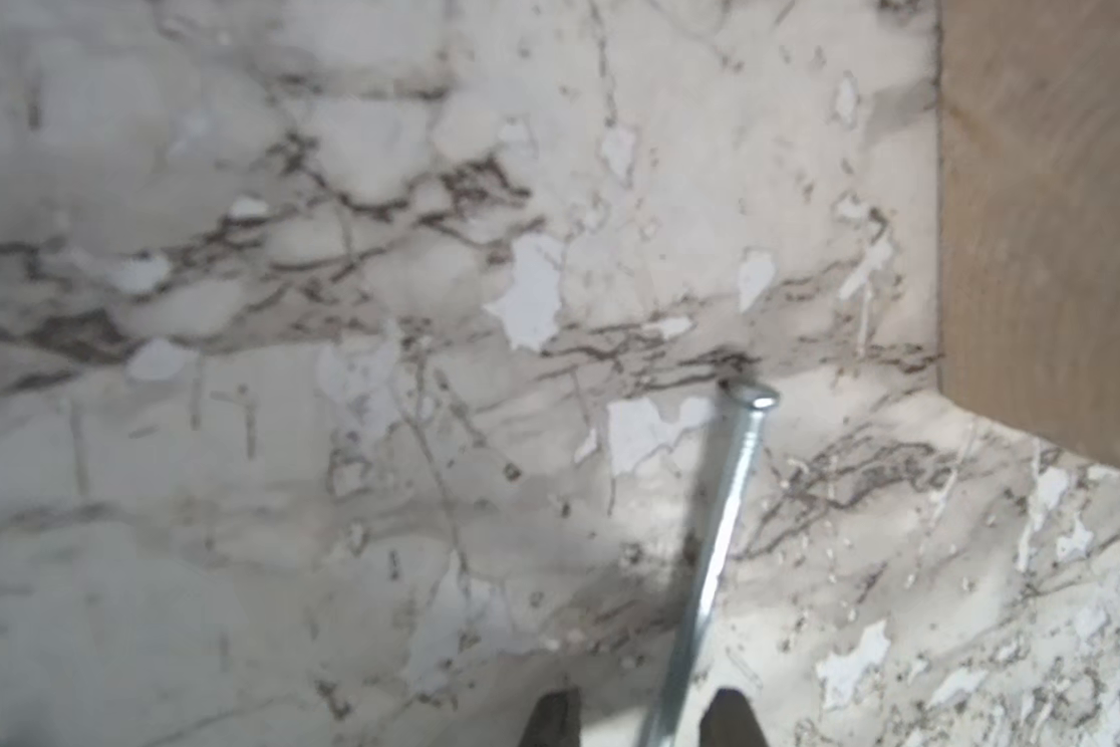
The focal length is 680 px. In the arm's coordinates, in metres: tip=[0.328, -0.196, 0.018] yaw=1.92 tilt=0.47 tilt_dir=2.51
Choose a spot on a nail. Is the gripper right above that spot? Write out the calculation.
Nail: pixel (715, 550)
Where the gripper would land: (615, 694)
Offset right in the image ≈ 0.014 m
Offset up in the image ≈ 0.019 m
Image right, in the arm's axes = (cos(yaw), sin(yaw)) = (cos(1.92), sin(1.92)) = (-0.342, 0.940)
Image up, in the arm's axes = (-sin(yaw), cos(yaw)) = (-0.940, -0.342)
Move = offset right · image right + offset up · image up = 0.014 · (-0.342, 0.940) + 0.019 · (-0.940, -0.342) = (-0.023, 0.007) m
New position = tip + move = (0.328, -0.196) + (-0.023, 0.007) = (0.305, -0.189) m
Length of the move = √((-0.023)² + 0.007²) = 0.024 m
Lined up (within 0.02 m)? 0.024 ≥ 0.02, so no
